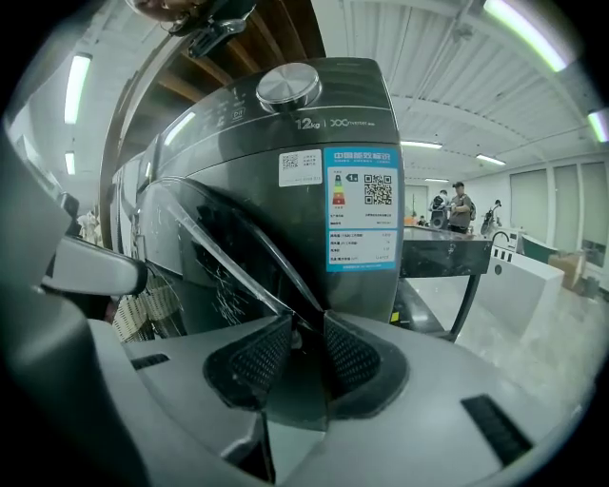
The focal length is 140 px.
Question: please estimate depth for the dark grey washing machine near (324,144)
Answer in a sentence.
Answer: From the lens, the dark grey washing machine near (324,144) is about 112 millimetres away.

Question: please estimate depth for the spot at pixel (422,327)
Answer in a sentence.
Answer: From the lens, the spot at pixel (422,327) is about 602 millimetres away.

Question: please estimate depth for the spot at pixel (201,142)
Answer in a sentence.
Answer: From the lens, the spot at pixel (201,142) is about 138 millimetres away.

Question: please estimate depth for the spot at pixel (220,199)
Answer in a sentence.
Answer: From the lens, the spot at pixel (220,199) is about 135 millimetres away.

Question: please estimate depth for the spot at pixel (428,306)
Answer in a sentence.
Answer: From the lens, the spot at pixel (428,306) is about 747 millimetres away.

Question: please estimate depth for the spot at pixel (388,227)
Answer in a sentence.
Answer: From the lens, the spot at pixel (388,227) is about 114 millimetres away.

